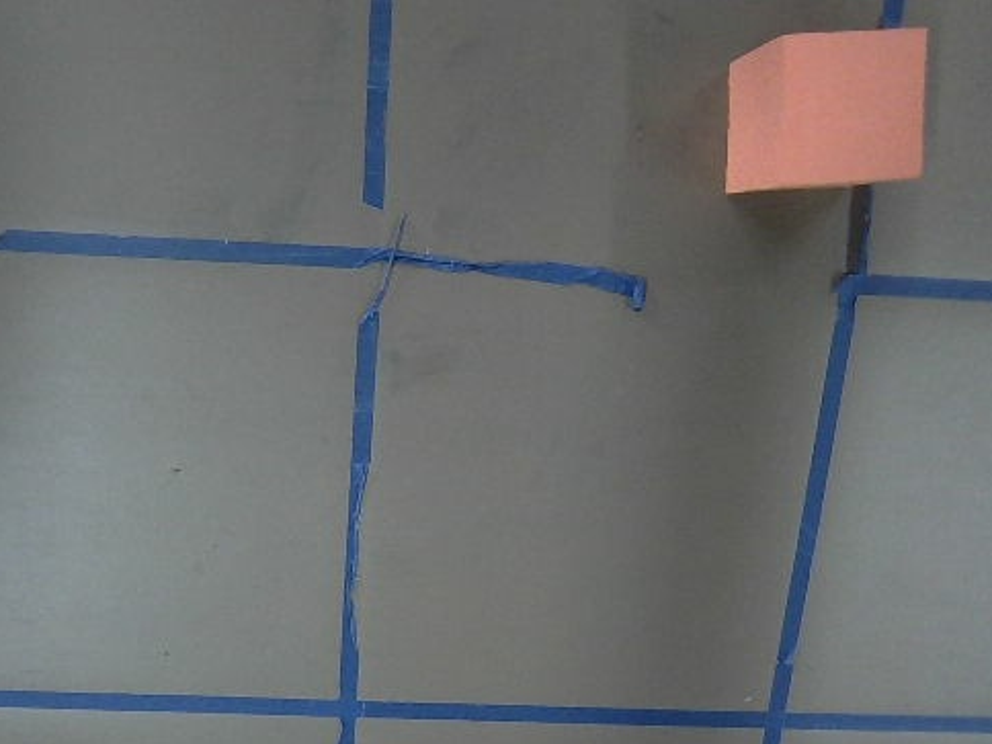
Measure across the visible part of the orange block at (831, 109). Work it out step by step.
Physical size: about 8.0 cm
Edges: (731, 114), (923, 105)
Size in the image = sqrt((923 - 731)^2 + (114 - 105)^2) = 192 px
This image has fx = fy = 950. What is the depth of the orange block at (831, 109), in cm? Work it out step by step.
Distance = focal length * physical size / size in the image = 950 * 8.0 / 192 = 39.6 cm
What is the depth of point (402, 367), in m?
0.475
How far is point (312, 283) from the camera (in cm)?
46.3
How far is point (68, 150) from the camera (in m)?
0.443
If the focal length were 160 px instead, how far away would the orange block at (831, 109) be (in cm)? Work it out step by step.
Distance = focal length * physical size / size in the image = 160 * 8.0 / 192 = 6.7 cm
